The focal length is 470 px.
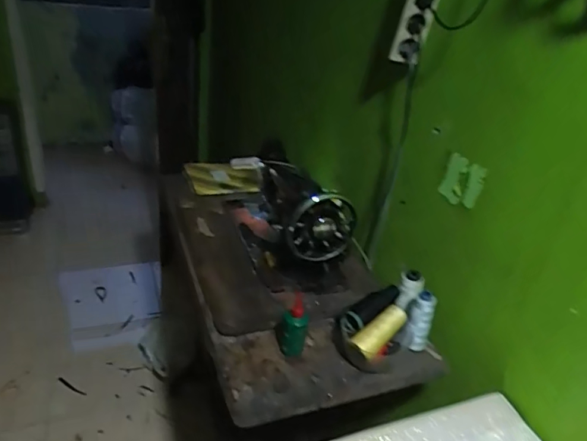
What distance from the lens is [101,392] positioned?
1.565 metres

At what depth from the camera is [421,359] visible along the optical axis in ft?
2.694

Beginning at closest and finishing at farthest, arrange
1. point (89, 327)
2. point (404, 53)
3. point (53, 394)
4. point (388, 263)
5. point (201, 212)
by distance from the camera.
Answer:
point (404, 53) < point (388, 263) < point (201, 212) < point (53, 394) < point (89, 327)

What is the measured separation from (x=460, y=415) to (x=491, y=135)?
43.5cm

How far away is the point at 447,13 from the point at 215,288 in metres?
0.644

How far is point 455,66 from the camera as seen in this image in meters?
0.806

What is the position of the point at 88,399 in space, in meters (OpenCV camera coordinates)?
(-0.674, 0.585, 1.537)

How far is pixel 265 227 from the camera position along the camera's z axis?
1.142 meters

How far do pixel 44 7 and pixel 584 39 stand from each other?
7.169 ft

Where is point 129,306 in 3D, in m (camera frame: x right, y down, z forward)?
(-0.693, 0.365, 1.984)

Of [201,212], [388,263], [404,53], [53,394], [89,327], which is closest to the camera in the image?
[404,53]

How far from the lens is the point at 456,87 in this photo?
2.673 feet

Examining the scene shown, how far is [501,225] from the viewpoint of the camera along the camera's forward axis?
0.745 metres

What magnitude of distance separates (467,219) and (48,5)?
2039mm

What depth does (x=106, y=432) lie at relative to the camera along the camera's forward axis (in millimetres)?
1430

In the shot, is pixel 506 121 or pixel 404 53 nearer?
pixel 506 121

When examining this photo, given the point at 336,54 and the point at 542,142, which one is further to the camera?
the point at 336,54

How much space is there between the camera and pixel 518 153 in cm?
70.2

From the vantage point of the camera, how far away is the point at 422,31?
0.809 m

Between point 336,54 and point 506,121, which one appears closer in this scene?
point 506,121

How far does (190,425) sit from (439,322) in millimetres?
944

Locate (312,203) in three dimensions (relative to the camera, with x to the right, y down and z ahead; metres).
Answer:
(0.034, -0.029, 0.816)

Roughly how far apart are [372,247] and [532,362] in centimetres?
43.7
